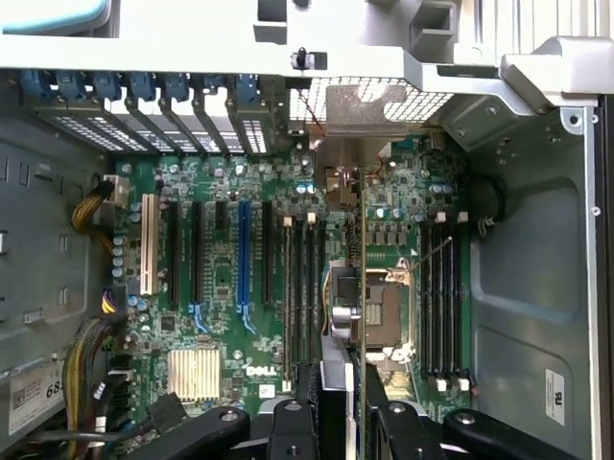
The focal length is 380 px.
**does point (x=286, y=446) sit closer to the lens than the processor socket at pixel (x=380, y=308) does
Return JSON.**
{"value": true}

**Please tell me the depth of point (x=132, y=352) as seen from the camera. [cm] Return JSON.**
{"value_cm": 33}

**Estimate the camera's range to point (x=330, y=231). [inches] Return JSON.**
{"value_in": 14}

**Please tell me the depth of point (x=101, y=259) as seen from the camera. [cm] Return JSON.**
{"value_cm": 32}

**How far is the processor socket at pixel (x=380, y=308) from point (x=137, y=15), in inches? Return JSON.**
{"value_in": 14}

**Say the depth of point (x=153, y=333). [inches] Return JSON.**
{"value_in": 13}

